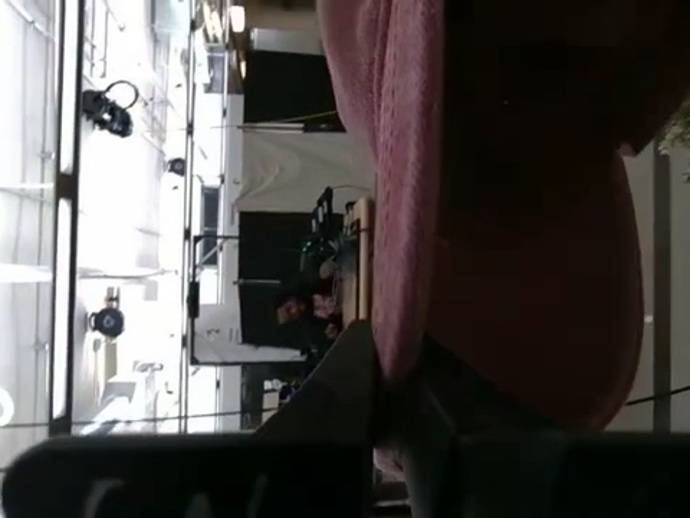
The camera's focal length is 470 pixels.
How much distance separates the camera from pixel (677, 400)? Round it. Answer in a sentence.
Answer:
Measured from the camera, pixel (677, 400) is 1.5 metres away.
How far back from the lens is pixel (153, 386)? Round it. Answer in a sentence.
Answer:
The distance between the camera and pixel (153, 386) comes out to 4.1 metres.
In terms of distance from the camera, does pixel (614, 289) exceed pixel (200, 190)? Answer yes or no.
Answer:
no
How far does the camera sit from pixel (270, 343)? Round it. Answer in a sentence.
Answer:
The depth at pixel (270, 343) is 4.1 metres.
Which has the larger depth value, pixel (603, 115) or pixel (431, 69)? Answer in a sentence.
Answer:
Of pixel (603, 115) and pixel (431, 69), the one with the larger depth is pixel (603, 115).
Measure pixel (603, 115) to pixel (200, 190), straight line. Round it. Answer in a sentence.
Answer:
The vector from pixel (603, 115) to pixel (200, 190) has a length of 4.7 metres.
